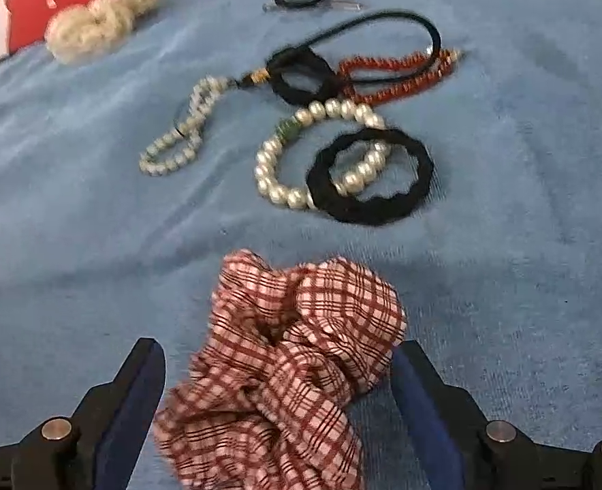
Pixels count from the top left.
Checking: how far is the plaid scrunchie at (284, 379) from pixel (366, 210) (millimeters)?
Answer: 85mm
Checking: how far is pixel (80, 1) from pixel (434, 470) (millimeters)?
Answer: 533mm
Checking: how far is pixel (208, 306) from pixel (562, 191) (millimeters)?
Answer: 158mm
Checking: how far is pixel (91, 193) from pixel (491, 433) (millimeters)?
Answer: 226mm
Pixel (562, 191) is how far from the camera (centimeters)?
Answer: 15.5cm
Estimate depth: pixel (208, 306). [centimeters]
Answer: 16.5cm
